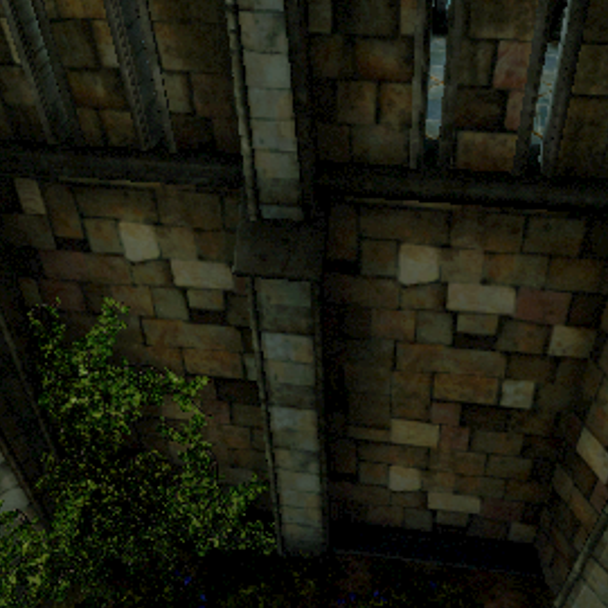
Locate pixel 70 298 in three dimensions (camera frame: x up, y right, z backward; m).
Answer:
(0.08, -2.74, -8.78)

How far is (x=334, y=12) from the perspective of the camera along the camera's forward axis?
597 centimetres

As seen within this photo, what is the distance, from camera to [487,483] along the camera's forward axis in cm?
935

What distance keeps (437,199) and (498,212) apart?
63cm

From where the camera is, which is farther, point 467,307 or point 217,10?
point 467,307

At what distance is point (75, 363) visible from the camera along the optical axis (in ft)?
30.3

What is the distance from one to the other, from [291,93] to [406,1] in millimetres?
1202

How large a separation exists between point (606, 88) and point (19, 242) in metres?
6.38

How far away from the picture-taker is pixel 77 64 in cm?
682

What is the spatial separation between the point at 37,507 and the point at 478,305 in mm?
6177

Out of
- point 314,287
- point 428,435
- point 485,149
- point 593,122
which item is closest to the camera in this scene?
point 593,122

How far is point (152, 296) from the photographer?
8.50m

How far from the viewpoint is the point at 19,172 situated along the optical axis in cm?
767

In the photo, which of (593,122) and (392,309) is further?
(392,309)

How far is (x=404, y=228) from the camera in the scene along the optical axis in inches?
285

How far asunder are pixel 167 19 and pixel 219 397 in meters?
4.75

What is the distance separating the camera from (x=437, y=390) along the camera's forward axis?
8.52m

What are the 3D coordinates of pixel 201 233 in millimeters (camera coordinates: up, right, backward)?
(771, -1071, -7799)

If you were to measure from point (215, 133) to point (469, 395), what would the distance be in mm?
4185

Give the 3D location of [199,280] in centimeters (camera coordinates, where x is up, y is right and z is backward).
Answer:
(28, -115, -821)

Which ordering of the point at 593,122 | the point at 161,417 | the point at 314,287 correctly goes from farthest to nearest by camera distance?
1. the point at 161,417
2. the point at 314,287
3. the point at 593,122

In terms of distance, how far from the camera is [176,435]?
9742 mm
